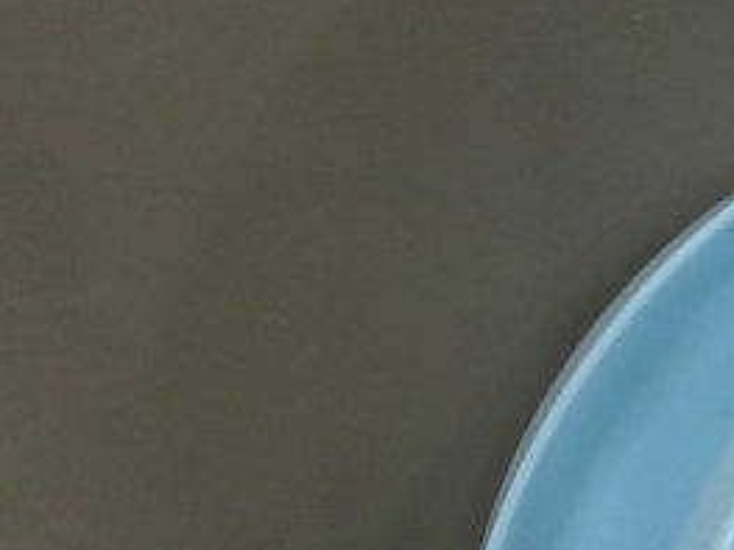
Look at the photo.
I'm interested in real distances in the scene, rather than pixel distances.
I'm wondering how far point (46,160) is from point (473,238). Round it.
6 cm
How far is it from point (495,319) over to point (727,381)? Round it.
Around 4 cm.
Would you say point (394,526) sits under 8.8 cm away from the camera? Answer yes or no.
no
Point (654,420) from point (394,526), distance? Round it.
Roughly 4 cm.
